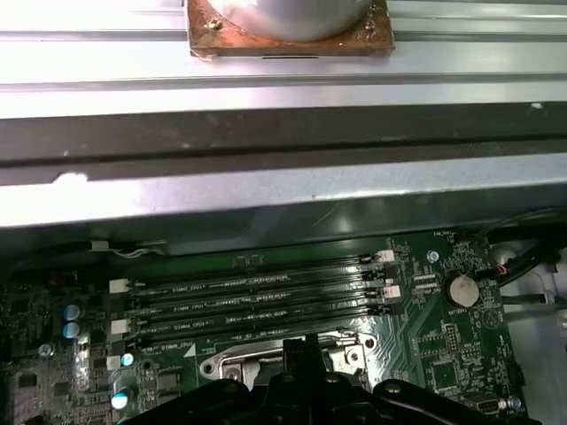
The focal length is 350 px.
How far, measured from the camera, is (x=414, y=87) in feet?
0.915

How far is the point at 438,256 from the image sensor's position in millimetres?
226

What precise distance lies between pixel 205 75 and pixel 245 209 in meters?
0.219

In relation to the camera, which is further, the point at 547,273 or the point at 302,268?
the point at 547,273

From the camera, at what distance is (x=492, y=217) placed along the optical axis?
0.675ft

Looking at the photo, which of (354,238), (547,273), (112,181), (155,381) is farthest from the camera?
(547,273)

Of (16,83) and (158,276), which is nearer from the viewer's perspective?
(158,276)

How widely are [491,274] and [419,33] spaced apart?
0.659 ft

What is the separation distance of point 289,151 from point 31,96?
0.245 metres

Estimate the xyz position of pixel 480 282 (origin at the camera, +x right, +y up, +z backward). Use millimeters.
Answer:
(131, -44, -229)

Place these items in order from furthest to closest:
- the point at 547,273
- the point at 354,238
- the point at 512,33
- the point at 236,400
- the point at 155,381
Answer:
the point at 512,33 > the point at 547,273 > the point at 354,238 > the point at 155,381 > the point at 236,400

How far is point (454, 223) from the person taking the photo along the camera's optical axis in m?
0.216

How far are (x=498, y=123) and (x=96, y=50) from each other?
10.36 inches

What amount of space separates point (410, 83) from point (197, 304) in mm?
231

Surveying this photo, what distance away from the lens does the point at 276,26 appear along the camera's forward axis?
24.7 centimetres

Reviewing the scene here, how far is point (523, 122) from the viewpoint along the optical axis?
0.074m

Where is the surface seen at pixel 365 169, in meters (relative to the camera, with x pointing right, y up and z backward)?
(0.016, 0.009, -0.067)

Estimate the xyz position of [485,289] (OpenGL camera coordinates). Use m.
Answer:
(0.134, -0.048, -0.229)

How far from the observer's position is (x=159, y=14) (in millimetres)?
257

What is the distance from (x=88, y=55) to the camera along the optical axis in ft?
0.795

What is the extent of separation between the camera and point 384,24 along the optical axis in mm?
275

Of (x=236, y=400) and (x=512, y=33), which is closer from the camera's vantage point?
(x=236, y=400)

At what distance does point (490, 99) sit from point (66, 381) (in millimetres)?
354
